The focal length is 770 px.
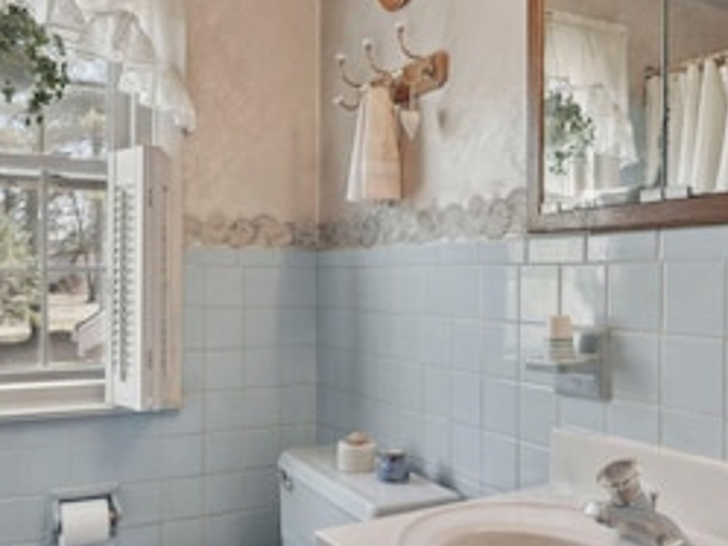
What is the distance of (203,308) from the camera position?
2.18 metres

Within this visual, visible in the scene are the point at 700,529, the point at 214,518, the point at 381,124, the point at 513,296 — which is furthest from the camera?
the point at 214,518

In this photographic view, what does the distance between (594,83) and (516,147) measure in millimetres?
223

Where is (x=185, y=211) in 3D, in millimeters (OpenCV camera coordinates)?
(-496, -170, 2165)

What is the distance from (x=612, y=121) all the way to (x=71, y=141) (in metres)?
1.47

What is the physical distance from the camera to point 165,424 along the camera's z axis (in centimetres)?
213

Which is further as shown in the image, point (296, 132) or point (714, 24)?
point (296, 132)

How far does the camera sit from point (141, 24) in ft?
6.78

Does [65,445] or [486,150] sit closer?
[486,150]

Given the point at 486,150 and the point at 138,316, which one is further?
the point at 138,316

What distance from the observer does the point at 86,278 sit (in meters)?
2.18

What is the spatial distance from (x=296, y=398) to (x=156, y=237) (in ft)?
2.13

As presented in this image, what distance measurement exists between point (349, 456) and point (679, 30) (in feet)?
3.83

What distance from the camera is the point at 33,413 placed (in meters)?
1.96

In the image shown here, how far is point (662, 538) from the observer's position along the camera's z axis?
1.04 metres

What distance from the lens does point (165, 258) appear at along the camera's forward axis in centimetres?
202

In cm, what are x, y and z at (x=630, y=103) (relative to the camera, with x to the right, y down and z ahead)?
(45, -29, 130)

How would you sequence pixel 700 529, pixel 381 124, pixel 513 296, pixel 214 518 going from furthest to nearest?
pixel 214 518
pixel 381 124
pixel 513 296
pixel 700 529

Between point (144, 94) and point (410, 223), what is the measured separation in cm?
81

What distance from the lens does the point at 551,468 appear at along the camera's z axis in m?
1.41

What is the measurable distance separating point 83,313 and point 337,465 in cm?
85

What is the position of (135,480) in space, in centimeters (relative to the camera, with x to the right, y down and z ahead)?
(-61, 56, 208)

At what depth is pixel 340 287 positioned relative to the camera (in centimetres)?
220
